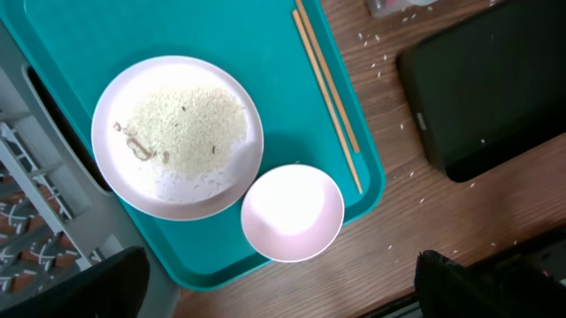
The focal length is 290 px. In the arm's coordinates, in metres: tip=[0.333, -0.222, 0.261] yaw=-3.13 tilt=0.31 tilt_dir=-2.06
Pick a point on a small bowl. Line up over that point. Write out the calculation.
Small bowl: at (292, 212)
Where the gripper would land: (250, 148)
Offset right in the image ≈ 0.051 m
Offset up in the image ≈ -0.084 m
Image right, in the arm's axes = (cos(yaw), sin(yaw)) = (cos(-3.13), sin(-3.13)) = (-1.000, -0.012)
Image up, in the arm's axes = (-sin(yaw), cos(yaw)) = (0.012, -1.000)
Move = offset right × image right + offset up × image up = 0.051 × (-1.000, -0.012) + (-0.084) × (0.012, -1.000) = (-0.052, 0.083) m
Target = tip + move = (0.333, -0.222) + (-0.052, 0.083) = (0.281, -0.139) m
Distance to move = √((-0.052)² + 0.083²) = 0.098 m
Already lined up (within 0.02 m)? 0.098 ≥ 0.02, so no
